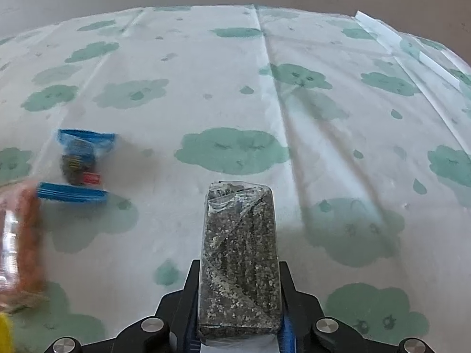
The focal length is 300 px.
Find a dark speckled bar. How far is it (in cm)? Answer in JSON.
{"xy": [239, 256], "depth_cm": 9.7}
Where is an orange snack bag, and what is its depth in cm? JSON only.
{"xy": [10, 247], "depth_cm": 11.5}
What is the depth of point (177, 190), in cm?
16.6
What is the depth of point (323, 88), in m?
0.245
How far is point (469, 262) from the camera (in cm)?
13.8
